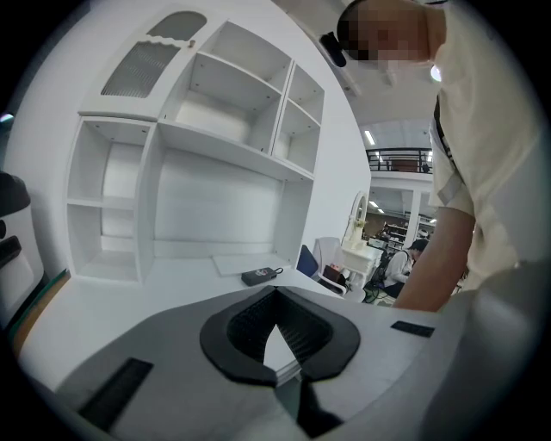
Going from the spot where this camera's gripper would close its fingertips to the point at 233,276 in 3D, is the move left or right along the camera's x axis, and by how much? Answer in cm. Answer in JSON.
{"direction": "left", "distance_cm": 18.9}

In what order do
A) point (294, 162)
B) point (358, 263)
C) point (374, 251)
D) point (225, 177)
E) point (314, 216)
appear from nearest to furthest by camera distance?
1. point (225, 177)
2. point (294, 162)
3. point (314, 216)
4. point (358, 263)
5. point (374, 251)

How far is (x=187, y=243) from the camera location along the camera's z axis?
22.15 inches

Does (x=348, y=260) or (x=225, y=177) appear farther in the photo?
(x=348, y=260)

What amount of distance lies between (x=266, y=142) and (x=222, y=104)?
0.36 meters

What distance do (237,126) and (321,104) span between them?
53.2 cm

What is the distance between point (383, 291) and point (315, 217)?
4.063 feet

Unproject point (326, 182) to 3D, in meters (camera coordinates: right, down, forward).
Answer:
(0.477, -0.363, 1.139)

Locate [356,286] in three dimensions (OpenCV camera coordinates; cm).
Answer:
(88.9, 71.7, 119.7)

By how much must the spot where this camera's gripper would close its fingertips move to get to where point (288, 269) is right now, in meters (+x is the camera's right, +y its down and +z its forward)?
(0.068, 0.223, 0.604)

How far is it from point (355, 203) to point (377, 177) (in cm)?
281.6

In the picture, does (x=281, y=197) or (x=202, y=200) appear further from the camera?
(x=281, y=197)

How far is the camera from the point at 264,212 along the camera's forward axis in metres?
0.81

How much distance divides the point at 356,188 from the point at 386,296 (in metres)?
1.45

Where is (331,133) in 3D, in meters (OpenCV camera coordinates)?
(0.551, -0.862, 1.071)

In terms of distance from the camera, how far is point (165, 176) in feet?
1.51

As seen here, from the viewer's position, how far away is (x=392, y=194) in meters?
3.66

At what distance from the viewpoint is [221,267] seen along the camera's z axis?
552 millimetres

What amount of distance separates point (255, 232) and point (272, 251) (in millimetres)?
198

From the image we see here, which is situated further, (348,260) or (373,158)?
(373,158)

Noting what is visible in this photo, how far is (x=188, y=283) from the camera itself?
39.2 centimetres

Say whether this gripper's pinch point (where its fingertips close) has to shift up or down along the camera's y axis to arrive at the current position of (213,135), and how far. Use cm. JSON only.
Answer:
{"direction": "up", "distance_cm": 32.5}

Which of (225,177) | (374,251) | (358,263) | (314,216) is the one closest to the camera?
(225,177)

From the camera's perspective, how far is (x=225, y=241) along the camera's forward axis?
69.4 cm

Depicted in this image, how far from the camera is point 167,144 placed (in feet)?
1.33

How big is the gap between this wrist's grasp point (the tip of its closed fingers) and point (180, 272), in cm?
53.5

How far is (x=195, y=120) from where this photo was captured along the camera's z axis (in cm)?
46.7
